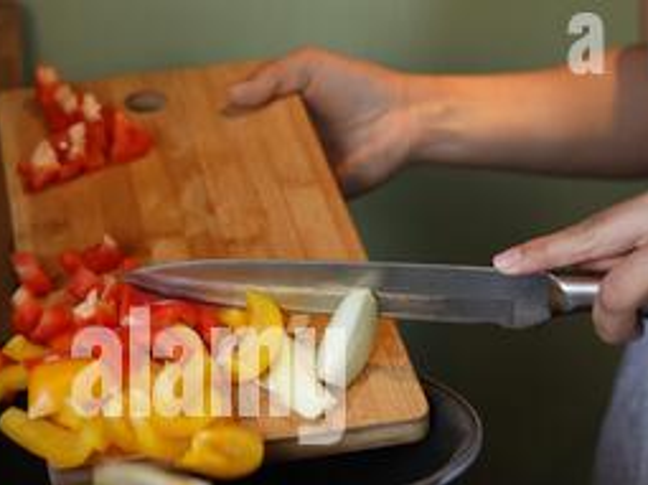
The estimated depth of the knife blade at (x=377, y=275) from the camera is 109.6cm.
The yellow bell pepper slice at (x=47, y=440) sits 101.9cm from the camera.
The distance from the yellow bell pepper slice at (x=47, y=440) to the knife blade at (x=377, y=275) is 18.2cm.
In the real world, the longest dimension of the knife blade at (x=377, y=275) is about 21.1cm.
